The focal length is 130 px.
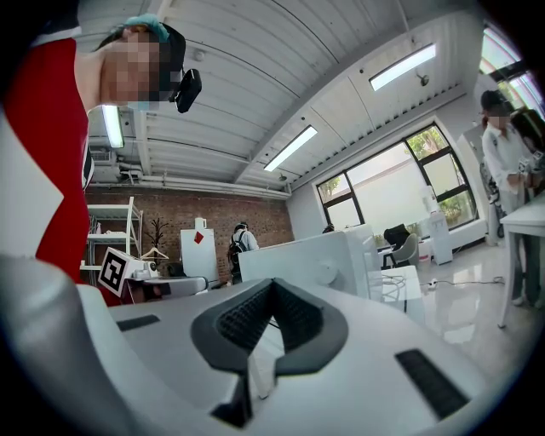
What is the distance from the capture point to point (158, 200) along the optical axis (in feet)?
6.636

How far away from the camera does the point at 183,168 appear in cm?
225.5

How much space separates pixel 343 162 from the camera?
9.174 ft

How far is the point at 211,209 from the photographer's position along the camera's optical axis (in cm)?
268.3

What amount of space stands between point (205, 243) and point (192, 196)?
1.256m

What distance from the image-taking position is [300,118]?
1786 mm

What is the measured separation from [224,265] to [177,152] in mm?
2350

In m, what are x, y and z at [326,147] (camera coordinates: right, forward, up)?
(1.176, 2.577, 1.539)

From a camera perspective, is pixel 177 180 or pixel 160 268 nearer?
pixel 160 268

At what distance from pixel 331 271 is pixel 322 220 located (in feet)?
10.664

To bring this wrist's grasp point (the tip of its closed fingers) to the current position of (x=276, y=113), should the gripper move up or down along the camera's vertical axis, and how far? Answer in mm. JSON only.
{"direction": "up", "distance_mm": 1612}

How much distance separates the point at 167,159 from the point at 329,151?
3.457 meters

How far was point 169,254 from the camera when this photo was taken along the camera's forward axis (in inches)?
74.10

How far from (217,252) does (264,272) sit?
7.933ft

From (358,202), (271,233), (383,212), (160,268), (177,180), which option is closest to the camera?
(160,268)

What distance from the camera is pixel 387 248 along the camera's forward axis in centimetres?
226.8

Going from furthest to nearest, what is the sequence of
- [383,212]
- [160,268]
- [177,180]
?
[383,212], [177,180], [160,268]

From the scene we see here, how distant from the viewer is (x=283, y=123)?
5.472 ft

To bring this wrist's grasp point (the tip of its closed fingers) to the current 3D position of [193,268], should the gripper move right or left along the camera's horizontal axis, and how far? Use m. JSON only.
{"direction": "left", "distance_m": 1.166}

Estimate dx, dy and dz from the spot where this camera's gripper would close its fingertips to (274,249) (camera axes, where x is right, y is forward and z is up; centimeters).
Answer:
(0.9, 27.5, -4.9)

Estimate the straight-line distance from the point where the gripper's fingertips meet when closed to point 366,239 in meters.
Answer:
0.317

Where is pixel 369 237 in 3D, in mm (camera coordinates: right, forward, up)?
(277, 324, -61)

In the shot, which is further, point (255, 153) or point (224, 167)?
point (224, 167)

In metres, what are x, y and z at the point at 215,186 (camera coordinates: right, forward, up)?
(-1.231, 2.549, 0.639)

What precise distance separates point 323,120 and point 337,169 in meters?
1.424

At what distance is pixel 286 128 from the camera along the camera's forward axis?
5.642ft

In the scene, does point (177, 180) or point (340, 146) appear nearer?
point (177, 180)
